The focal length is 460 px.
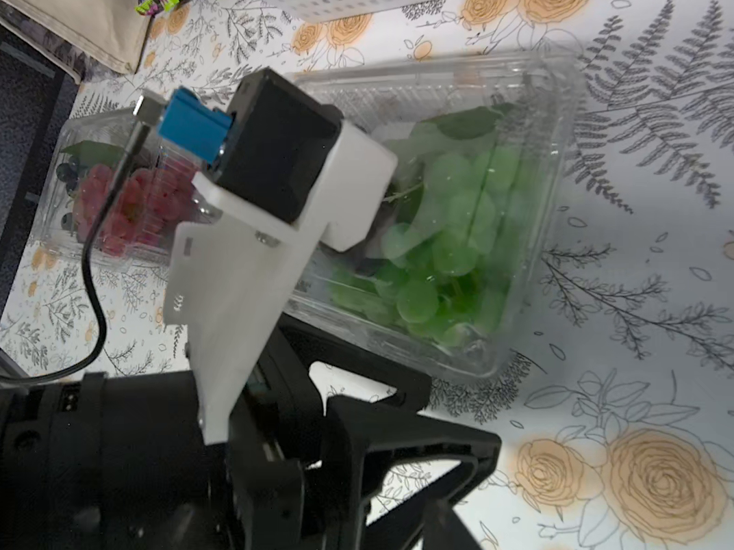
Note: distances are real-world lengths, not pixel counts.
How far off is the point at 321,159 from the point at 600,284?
0.160 meters

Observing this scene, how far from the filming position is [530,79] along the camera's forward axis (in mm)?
269

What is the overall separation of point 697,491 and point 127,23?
0.622m

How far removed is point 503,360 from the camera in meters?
0.235

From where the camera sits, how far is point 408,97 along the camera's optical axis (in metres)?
0.306

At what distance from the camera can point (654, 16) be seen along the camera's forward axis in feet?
0.805

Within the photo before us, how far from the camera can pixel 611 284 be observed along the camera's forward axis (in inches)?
8.89

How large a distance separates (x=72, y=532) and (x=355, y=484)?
7.5 centimetres

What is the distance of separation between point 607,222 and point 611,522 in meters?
0.121

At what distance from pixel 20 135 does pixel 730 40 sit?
29.60 inches

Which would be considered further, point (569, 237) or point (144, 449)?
point (569, 237)

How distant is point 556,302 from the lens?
0.770 ft

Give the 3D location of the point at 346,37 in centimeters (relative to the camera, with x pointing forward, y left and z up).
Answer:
(35.1, 1.8, 17.0)

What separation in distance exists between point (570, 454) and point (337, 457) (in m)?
0.130

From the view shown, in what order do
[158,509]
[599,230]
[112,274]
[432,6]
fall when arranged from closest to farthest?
[158,509] → [599,230] → [432,6] → [112,274]

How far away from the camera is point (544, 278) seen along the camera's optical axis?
0.787 feet

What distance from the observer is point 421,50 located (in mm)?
313

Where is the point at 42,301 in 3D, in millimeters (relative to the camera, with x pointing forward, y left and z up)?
(505, 391, -30)

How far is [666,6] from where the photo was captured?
0.800 feet

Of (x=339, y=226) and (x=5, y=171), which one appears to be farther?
(x=5, y=171)

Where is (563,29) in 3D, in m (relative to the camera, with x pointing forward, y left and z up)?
(0.267, -0.105, 0.126)

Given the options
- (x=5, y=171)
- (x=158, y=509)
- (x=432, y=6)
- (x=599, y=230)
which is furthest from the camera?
(x=5, y=171)

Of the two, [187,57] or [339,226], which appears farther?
[187,57]
